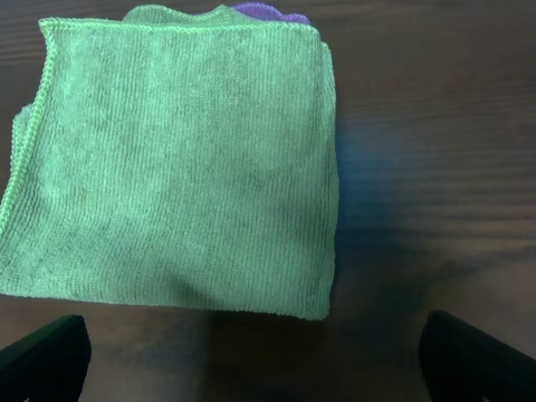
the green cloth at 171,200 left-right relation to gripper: left
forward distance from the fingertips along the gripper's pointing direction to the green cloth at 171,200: 3 inches
